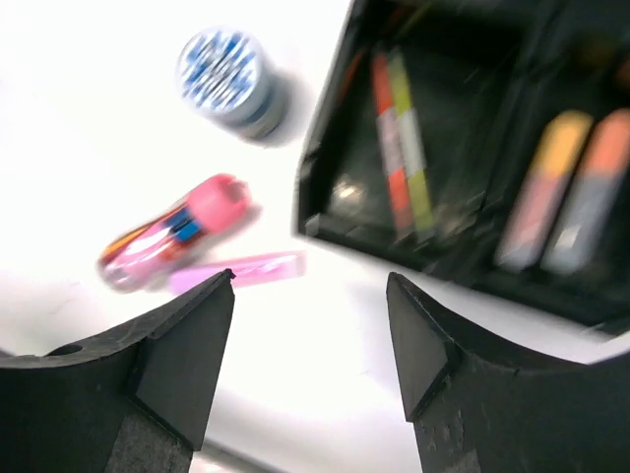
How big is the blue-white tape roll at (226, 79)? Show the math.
Real size ≈ 8.5 cm
Edges: (182, 52), (284, 106)
Size in pixels = √((284 - 182)² + (106 - 52)²) = 115 px
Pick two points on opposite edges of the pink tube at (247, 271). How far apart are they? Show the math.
Real size ≈ 11.9 cm
Edges: (168, 285), (303, 262)
Size in pixels = √((303 - 168)² + (285 - 262)²) = 137 px
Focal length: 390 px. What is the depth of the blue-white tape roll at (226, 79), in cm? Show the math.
Distance = focal length · real size / size in pixels = 390 · 8.5 / 115 = 28.8 cm
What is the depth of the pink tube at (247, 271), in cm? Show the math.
Distance = focal length · real size / size in pixels = 390 · 11.9 / 137 = 33.9 cm
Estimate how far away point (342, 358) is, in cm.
32.7
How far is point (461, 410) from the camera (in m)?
0.069
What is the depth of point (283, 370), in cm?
33.4
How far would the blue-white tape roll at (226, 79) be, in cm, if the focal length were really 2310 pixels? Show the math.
Distance = focal length · real size / size in pixels = 2310 · 8.5 / 115 = 170.7 cm
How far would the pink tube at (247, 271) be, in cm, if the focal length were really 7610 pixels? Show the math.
Distance = focal length · real size / size in pixels = 7610 · 11.9 / 137 = 661.0 cm
